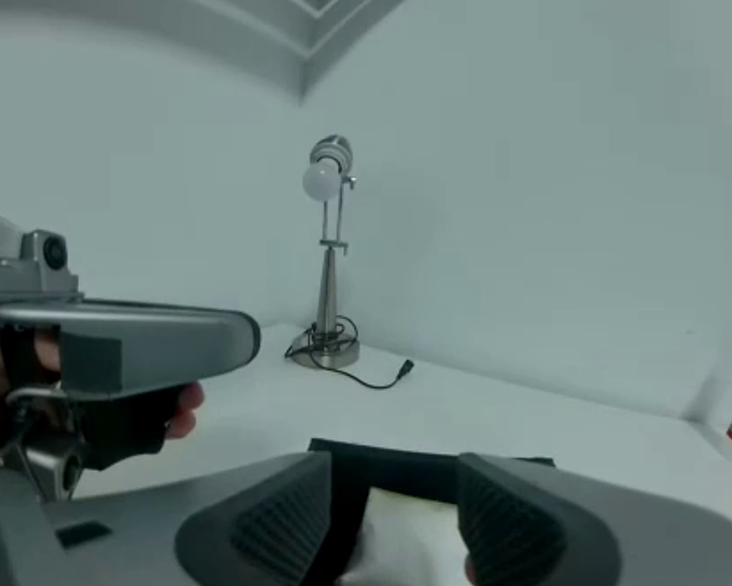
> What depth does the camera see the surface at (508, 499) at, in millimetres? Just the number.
63
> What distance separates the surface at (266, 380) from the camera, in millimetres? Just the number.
461
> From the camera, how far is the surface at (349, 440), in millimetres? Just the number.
322
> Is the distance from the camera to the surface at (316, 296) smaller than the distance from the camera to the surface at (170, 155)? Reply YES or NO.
NO
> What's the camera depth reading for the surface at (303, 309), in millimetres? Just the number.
792
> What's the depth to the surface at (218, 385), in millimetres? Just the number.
427
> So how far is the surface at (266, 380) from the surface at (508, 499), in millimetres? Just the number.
468
